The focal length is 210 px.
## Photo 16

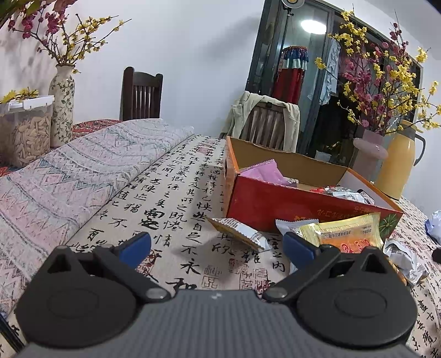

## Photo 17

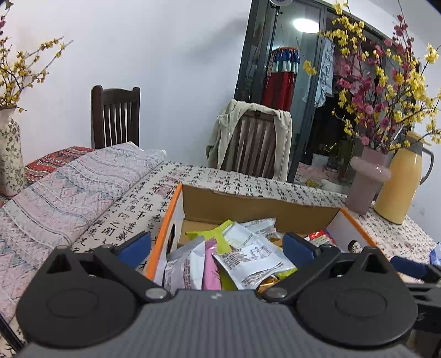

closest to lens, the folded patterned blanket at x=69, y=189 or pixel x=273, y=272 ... pixel x=273, y=272
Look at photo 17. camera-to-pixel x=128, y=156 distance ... 54.2cm
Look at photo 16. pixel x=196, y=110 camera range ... 183.2cm
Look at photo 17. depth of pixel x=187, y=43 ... 147.1cm
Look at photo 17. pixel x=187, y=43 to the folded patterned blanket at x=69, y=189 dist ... 165.0cm
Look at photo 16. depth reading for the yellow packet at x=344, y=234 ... 21.0cm
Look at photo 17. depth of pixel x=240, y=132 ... 133.7cm
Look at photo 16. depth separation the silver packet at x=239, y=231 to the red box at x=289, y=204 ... 5.9cm
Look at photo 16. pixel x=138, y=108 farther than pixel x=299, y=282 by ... 90.0cm
